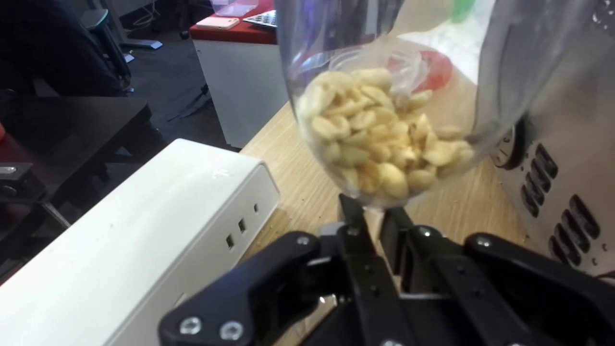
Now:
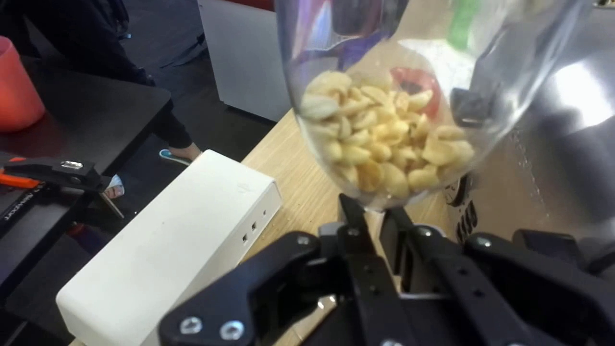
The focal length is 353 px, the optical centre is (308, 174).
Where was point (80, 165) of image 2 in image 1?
[14, 169]
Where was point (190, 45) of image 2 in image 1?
[194, 97]
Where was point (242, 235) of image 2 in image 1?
[225, 235]
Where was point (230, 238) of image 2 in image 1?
[204, 237]
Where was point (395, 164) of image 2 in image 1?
moved
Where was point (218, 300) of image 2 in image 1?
on the gripper
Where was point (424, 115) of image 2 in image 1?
moved
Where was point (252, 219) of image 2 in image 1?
[237, 214]
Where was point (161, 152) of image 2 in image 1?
hidden
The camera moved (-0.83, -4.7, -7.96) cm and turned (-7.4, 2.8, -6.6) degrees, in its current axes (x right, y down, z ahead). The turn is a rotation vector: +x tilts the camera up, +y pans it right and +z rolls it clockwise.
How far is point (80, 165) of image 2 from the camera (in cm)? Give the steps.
Match in image 1: (14, 169)
Lens distortion: small
Without the rotation = (14, 169) rotated by (7.4, -2.8, 6.6) degrees = (-16, 85)
Parallax in x = -16 − 80 = -96 px
Pixels from centre = -16 − 308 = -324 px
Depth = (focal length × move right − pixels from centre × move ahead) / parallax = (353 × (-0.83) − (-324) × (-7.96)) / (-96) = (-292.99 − 2579.04) / (-96) = -2872.03 / (-96) = 29.9 cm
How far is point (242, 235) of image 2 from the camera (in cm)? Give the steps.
Match in image 1: (225, 235)
Lens distortion: small
Without the rotation = (225, 235) rotated by (7.4, -2.8, 6.6) degrees = (204, 179)
Parallax in y = 179 − 235 = -56 px
Pixels from centre = 179 − 174 = 5 px
Depth = (focal length × move down − pixels from centre × move ahead) / parallax = (353 × (-4.7) − 5 × (-7.96)) / (-56) = (-1659.1 − (-39.8)) / (-56) = -1619.3 / (-56) = 28.9 cm
